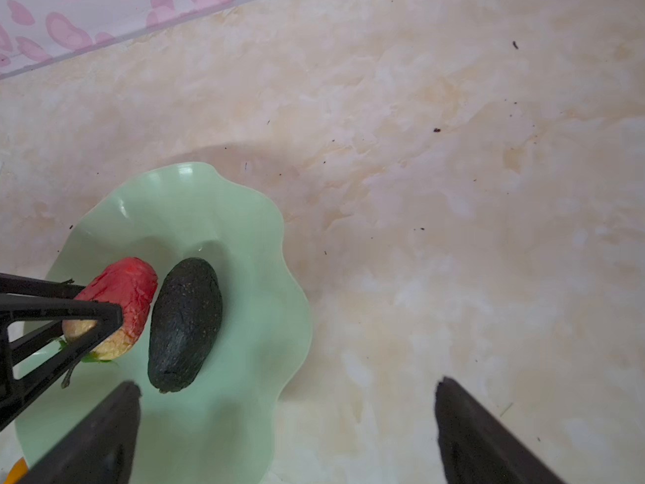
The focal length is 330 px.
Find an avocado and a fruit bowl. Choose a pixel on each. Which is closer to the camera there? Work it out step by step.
Avocado: pixel (186, 312), depth ≈ 23.4 cm
Fruit bowl: pixel (176, 213), depth ≈ 28.4 cm
Comparison: 23.4 < 28.4
Answer: avocado
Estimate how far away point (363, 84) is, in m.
0.315
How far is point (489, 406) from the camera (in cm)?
20.6
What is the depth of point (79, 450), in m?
0.069
